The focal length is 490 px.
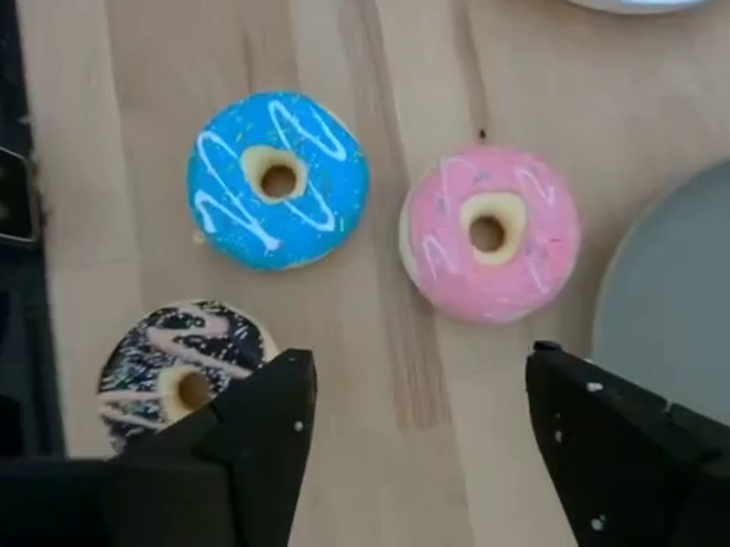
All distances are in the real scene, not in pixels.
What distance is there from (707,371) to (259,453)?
244mm

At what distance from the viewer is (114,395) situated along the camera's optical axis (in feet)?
0.698

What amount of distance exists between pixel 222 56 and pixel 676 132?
9.34 inches

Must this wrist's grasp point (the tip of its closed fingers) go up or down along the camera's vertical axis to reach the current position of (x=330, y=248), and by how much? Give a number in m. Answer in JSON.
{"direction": "up", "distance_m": 0.030}

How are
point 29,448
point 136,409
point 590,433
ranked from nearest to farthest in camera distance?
point 590,433
point 136,409
point 29,448

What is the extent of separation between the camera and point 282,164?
23.5 centimetres

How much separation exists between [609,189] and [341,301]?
0.147 meters

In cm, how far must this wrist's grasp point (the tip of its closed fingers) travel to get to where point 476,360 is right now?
13.9

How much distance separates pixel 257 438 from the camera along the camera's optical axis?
0.222 ft

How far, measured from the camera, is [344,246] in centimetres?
24.5

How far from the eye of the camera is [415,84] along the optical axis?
0.252 meters

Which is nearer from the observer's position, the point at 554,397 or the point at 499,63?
the point at 554,397

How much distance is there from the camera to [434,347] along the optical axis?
0.786 feet

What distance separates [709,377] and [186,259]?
261 mm

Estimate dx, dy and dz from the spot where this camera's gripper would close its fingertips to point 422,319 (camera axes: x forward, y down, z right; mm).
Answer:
(132, 4, 15)

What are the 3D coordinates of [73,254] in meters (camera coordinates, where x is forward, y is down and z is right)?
(0.245, -0.009, -0.144)

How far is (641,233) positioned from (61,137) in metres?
0.292

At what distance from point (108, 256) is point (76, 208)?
0.096 feet

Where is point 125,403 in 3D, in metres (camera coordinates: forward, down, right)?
(0.212, 0.056, -0.103)

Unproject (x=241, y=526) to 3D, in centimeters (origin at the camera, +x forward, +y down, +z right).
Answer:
(6.3, 3.2, -1.6)

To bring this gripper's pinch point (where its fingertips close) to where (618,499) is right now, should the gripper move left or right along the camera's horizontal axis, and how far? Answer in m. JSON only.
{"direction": "right", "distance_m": 0.025}

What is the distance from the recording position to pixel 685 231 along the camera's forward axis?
240 mm

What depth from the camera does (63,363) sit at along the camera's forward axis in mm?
240

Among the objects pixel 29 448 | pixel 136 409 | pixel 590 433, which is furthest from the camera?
pixel 29 448

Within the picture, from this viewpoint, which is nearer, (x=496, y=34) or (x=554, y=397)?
(x=554, y=397)

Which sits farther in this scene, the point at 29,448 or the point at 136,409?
the point at 29,448

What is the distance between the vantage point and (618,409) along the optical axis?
0.235ft
